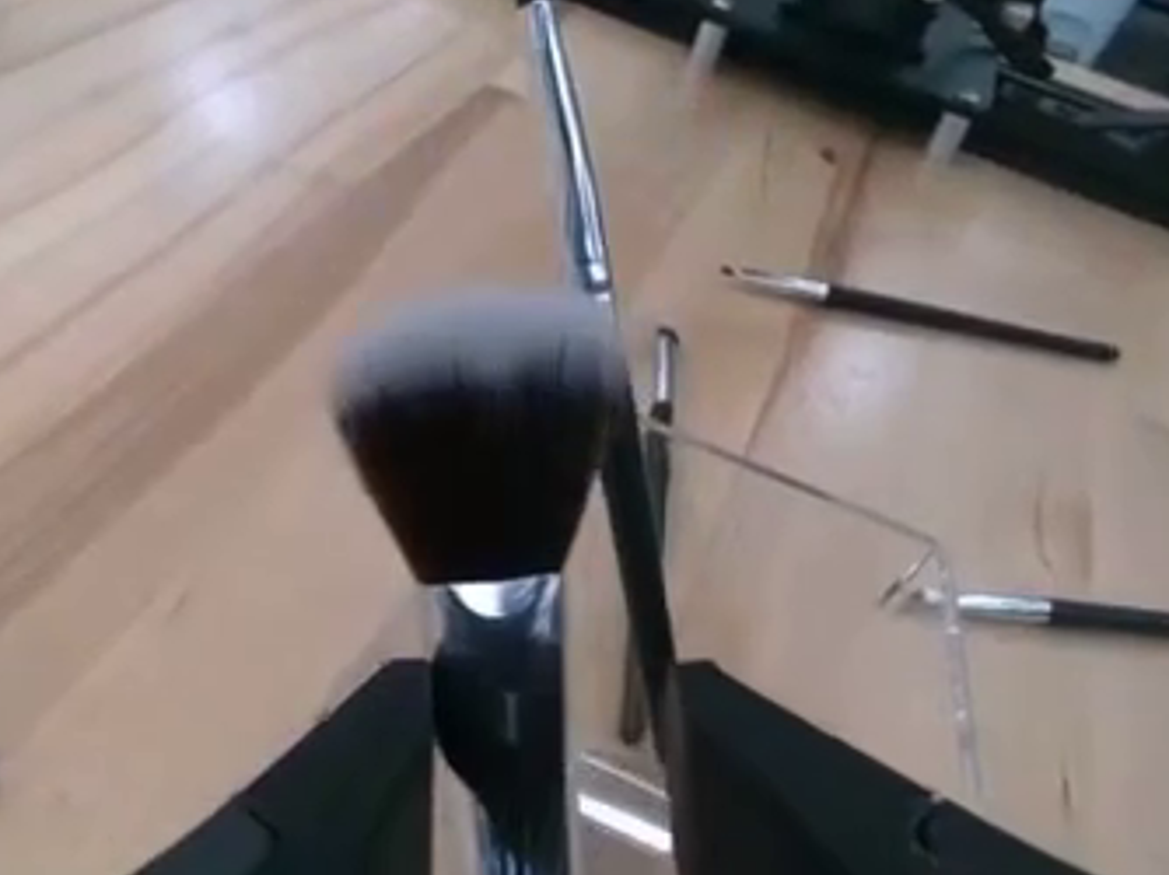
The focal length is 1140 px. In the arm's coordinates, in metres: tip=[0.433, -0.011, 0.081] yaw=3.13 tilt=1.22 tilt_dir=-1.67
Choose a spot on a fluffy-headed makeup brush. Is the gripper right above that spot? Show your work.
Fluffy-headed makeup brush: at (484, 547)
Spot straight below the gripper: (554, 719)
Gap right in the image ~ -0.013 m
Gap up in the image ~ 0.001 m
Image right, in the arm's axes = (cos(yaw), sin(yaw)) = (cos(3.13), sin(3.13)) = (-1.000, 0.012)
Image up, in the arm's axes = (-sin(yaw), cos(yaw)) = (-0.012, -1.000)
Move = gap right * image right + gap up * image up = -0.013 * (-1.000, 0.012) + 0.001 * (-0.012, -1.000) = (0.013, -0.001) m
Target = tip + move = (0.433, -0.011) + (0.013, -0.001) = (0.446, -0.012) m
Distance to move = sqrt(0.013**2 + (-0.001)**2) = 0.013 m
Lined up (within 0.02 m)? 0.013 < 0.02, so yes
